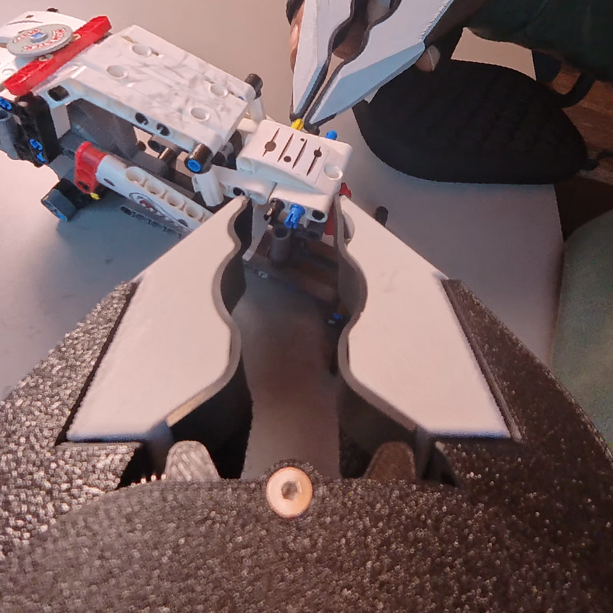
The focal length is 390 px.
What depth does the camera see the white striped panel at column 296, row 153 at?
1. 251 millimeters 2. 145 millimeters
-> 2
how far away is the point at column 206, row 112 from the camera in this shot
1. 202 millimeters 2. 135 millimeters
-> 2
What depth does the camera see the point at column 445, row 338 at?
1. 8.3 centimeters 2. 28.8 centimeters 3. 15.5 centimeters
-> 1
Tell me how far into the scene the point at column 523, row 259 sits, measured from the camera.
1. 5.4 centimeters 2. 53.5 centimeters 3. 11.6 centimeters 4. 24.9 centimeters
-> 4
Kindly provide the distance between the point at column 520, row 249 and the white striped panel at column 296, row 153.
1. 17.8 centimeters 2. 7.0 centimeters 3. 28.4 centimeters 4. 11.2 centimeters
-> 1
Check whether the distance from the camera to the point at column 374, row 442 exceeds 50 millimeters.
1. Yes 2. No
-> 1
